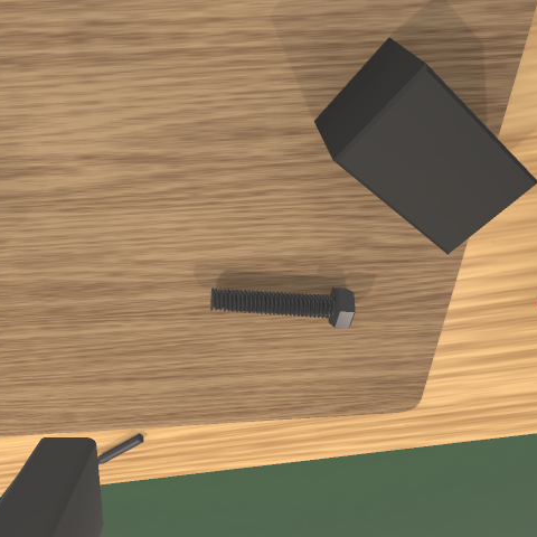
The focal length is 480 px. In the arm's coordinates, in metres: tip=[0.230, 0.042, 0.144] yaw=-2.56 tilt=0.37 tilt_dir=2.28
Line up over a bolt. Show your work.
Bolt: pixel (289, 303)
Spot straight below the gripper: (272, 140)
Gap right in the image ≈ 0.010 m
Gap up in the image ≈ -0.078 m
Image right, in the arm's axes = (cos(yaw), sin(yaw)) = (cos(-2.56), sin(-2.56)) = (-0.836, -0.549)
Image up, in the arm's axes = (-sin(yaw), cos(yaw)) = (0.549, -0.836)
Move = gap right × image right + gap up × image up = 0.010 × (-0.836, -0.549) + (-0.078) × (0.549, -0.836) = (-0.051, 0.060) m
Goal = tip + move = (0.230, 0.042) + (-0.051, 0.060) = (0.179, 0.102) m
Distance to move = √((-0.051)² + 0.060²) = 0.079 m
Lined up before the move (within 0.02 m)? 0.079 ≥ 0.02, so no
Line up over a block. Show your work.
Block: pixel (421, 148)
Spot straight below the gripper: (272, 140)
Gap right in the image ≈ 0.044 m
Gap up in the image ≈ 0.013 m
Image right, in the arm's axes = (cos(yaw), sin(yaw)) = (cos(-2.56), sin(-2.56)) = (-0.836, -0.549)
Image up, in the arm's axes = (-sin(yaw), cos(yaw)) = (0.549, -0.836)
Move = gap right × image right + gap up × image up = 0.044 × (-0.836, -0.549) + 0.013 × (0.549, -0.836) = (-0.030, -0.035) m
Goal = tip + move = (0.230, 0.042) + (-0.030, -0.035) = (0.200, 0.007) m
Distance to move = √((-0.030)² + (-0.035)²) = 0.046 m
Lined up before the move (within 0.02 m)? 0.046 ≥ 0.02, so no
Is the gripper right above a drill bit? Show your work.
Drill bit: pixel (121, 449)
Spot straight below the gripper: (272, 140)
Gap right in the image ≈ -0.092 m
Gap up in the image ≈ -0.207 m
Image right, in the arm's axes = (cos(yaw), sin(yaw)) = (cos(-2.56), sin(-2.56)) = (-0.836, -0.549)
Image up, in the arm's axes = (-sin(yaw), cos(yaw)) = (0.549, -0.836)
Move = gap right × image right + gap up × image up = -0.092 × (-0.836, -0.549) + (-0.207) × (0.549, -0.836) = (-0.037, 0.224) m
Goal = tip + move = (0.230, 0.042) + (-0.037, 0.224) = (0.193, 0.266) m
Distance to move = √((-0.037)² + 0.224²) = 0.227 m
Lined up (within 0.02 m)? 0.227 ≥ 0.02, so no
